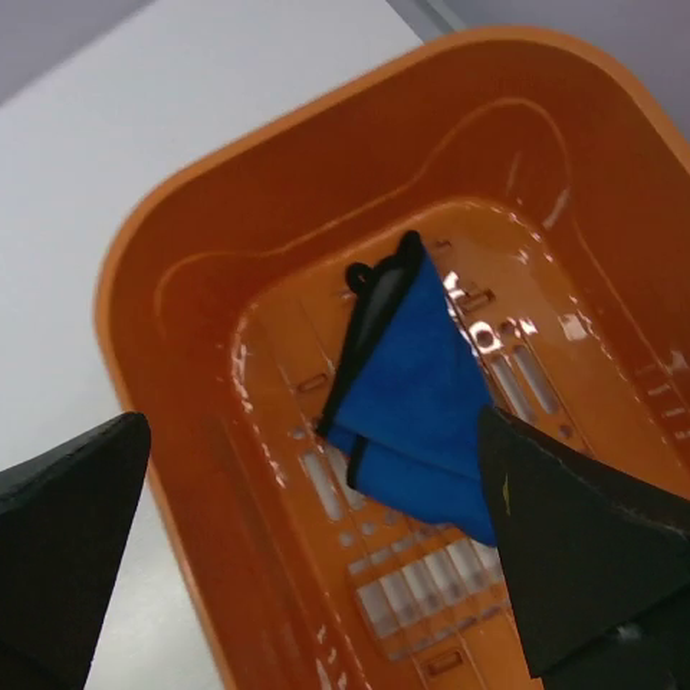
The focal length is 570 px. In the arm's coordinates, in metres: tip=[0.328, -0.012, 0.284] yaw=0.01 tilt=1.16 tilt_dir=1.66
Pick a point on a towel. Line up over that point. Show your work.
Towel: pixel (421, 396)
Going straight down, the gripper lands at: (382, 473)
Offset right in the image ≈ 0.026 m
Offset up in the image ≈ 0.047 m
Image right, in the arm's axes = (cos(yaw), sin(yaw)) = (cos(0.01), sin(0.01)) = (1.000, 0.010)
Image up, in the arm's axes = (-sin(yaw), cos(yaw)) = (-0.010, 1.000)
Move = offset right × image right + offset up × image up = 0.026 × (1.000, 0.010) + 0.047 × (-0.010, 1.000) = (0.026, 0.047) m
New position = tip + move = (0.328, -0.012) + (0.026, 0.047) = (0.354, 0.035) m
Distance to move = √(0.026² + 0.047²) = 0.054 m
Already lined up (within 0.02 m)? 0.054 ≥ 0.02, so no
